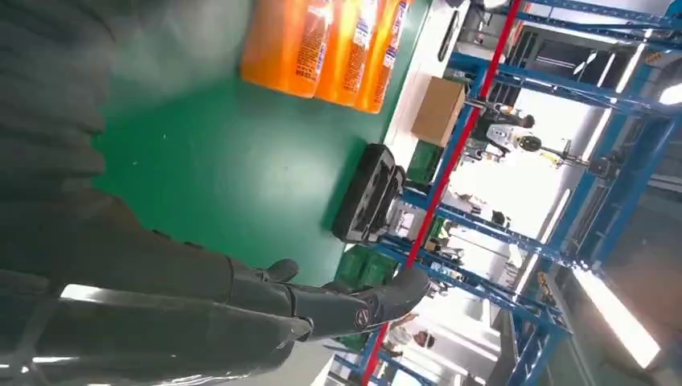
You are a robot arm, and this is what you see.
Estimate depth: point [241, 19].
13.7 inches.
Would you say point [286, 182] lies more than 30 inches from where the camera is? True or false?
False.
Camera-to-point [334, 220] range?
Close to 34.5 inches.
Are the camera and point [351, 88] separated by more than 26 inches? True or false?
False.
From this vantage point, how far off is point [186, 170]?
14.1 inches.
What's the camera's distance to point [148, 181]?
It's 12.6 inches away.
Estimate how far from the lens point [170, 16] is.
It's about 10.8 inches away.
